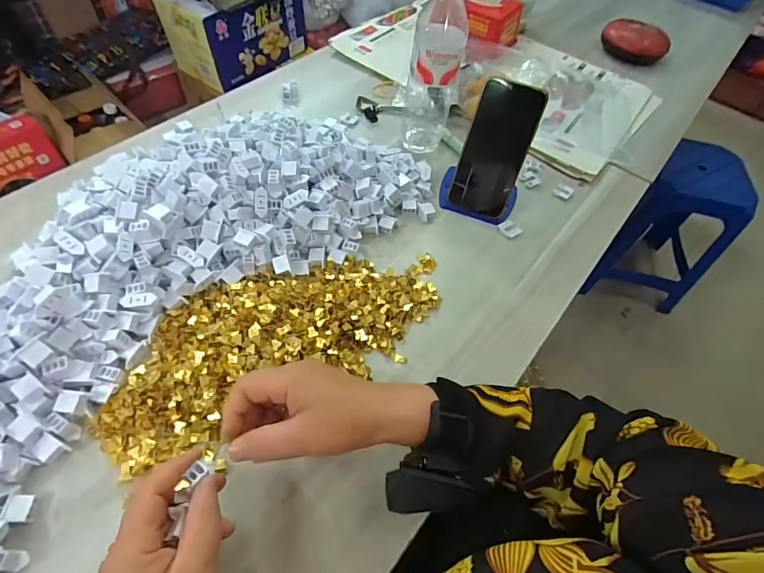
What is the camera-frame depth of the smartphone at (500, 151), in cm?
51.8
